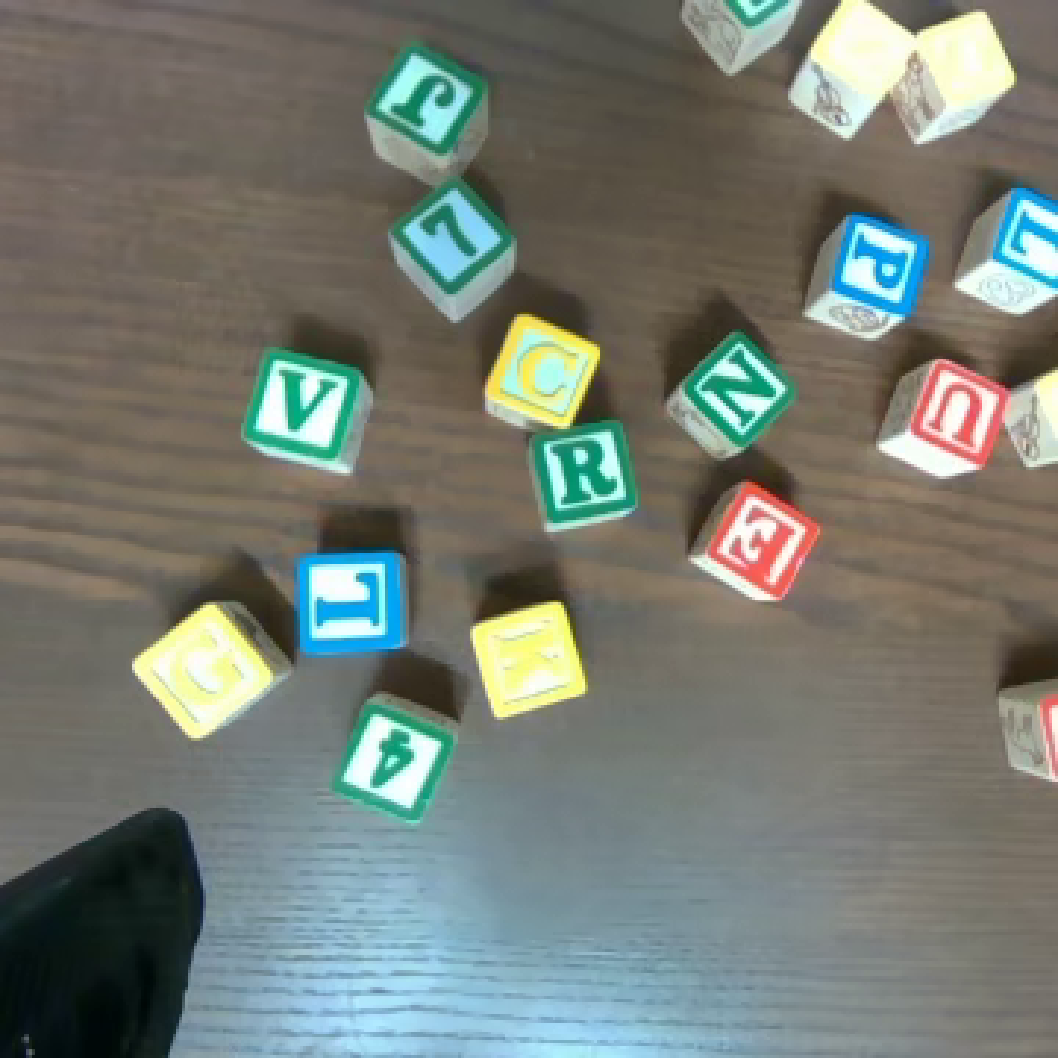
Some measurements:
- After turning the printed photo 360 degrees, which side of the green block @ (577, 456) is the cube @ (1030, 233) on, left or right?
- right
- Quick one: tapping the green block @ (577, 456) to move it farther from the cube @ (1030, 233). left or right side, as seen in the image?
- right
